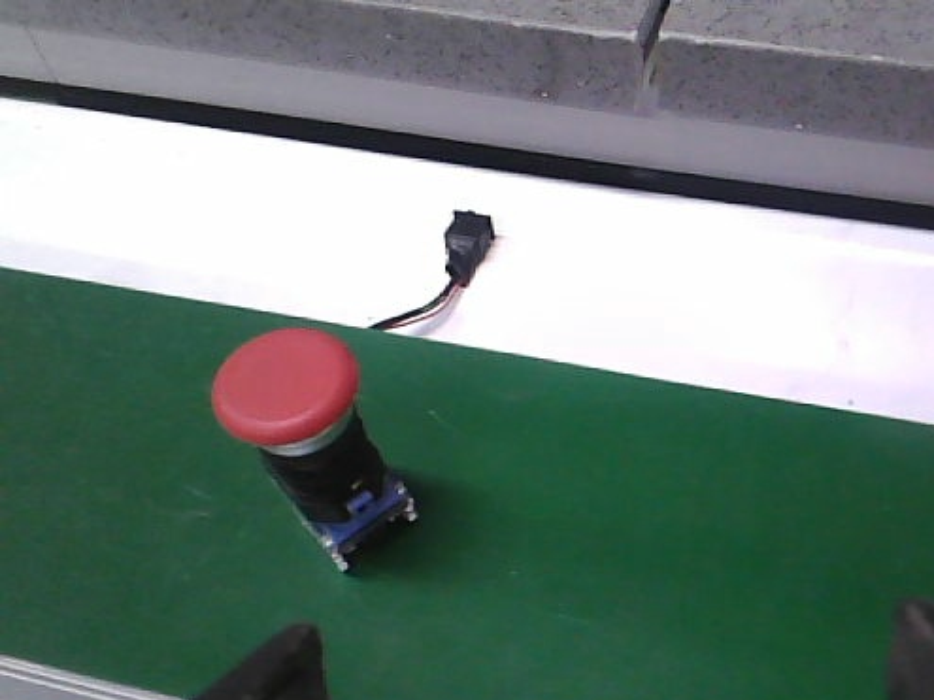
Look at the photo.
If I tell someone standing where the camera is to look left of the black plug to find the red button at x=287, y=385, is that correct advice?
yes

Should I advise someone starting from the black plug to search to the left in the image for the red button at x=287, y=385?
yes

